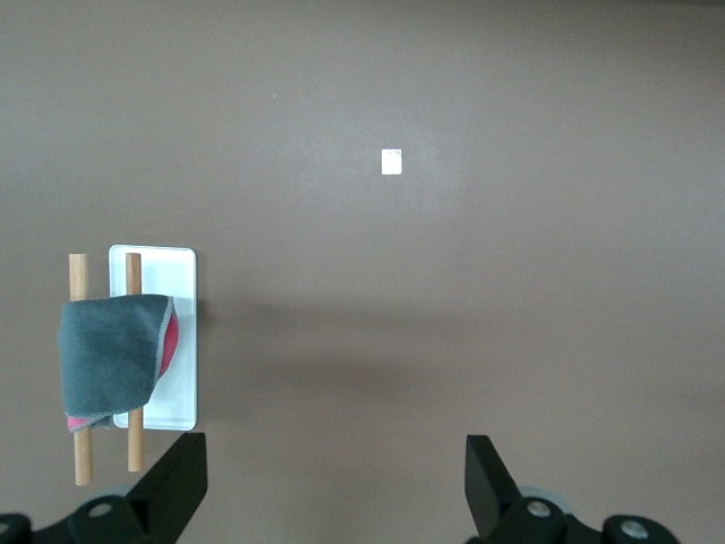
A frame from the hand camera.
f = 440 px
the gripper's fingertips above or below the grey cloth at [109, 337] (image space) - below
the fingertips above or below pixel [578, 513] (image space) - above
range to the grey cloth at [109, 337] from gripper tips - 36cm
